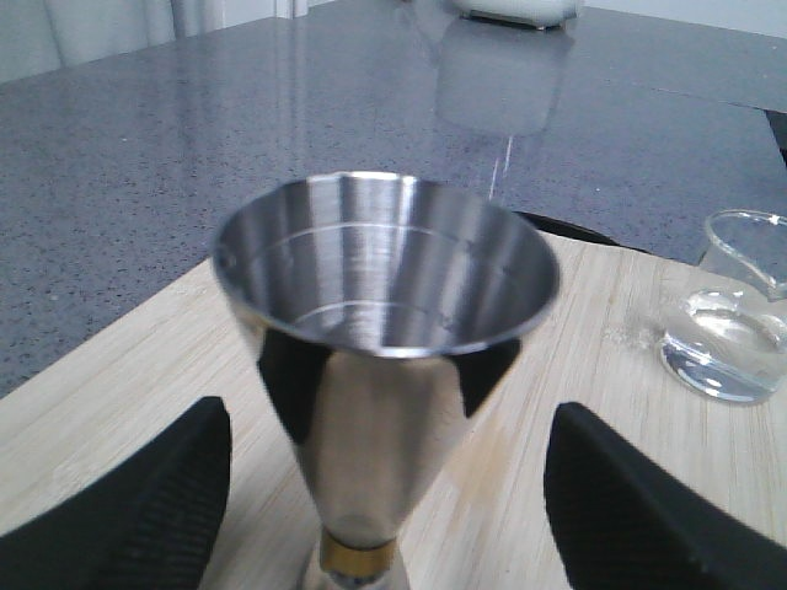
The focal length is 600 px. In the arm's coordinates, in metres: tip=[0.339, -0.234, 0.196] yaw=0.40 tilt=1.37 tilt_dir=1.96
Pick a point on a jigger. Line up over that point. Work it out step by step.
Jigger: pixel (380, 283)
Where the gripper would land: (392, 442)
Offset right in the image ≈ -0.005 m
Offset up in the image ≈ 0.007 m
Image right, in the arm's axes = (cos(yaw), sin(yaw)) = (cos(0.40), sin(0.40)) = (0.921, 0.389)
Image up, in the arm's axes = (-sin(yaw), cos(yaw)) = (-0.389, 0.921)
Move = offset right × image right + offset up × image up = -0.005 × (0.921, 0.389) + 0.007 × (-0.389, 0.921) = (-0.007, 0.005) m
Goal = tip + move = (0.339, -0.234) + (-0.007, 0.005) = (0.332, -0.229) m
Length of the move = √((-0.007)² + 0.005²) = 0.009 m
Lined up before moving (within 0.02 m)? 0.009 < 0.02, so yes
